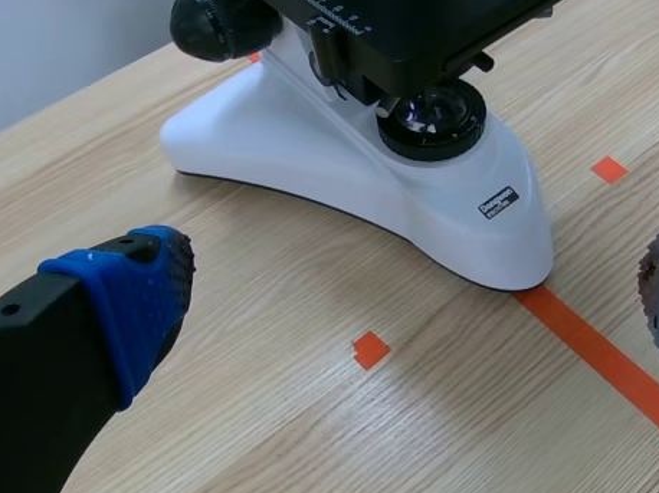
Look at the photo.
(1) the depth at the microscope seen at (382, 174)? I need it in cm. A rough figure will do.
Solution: about 34 cm
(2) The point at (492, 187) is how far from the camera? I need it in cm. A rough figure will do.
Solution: about 32 cm
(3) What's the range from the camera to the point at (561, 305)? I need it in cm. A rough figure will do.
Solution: about 33 cm
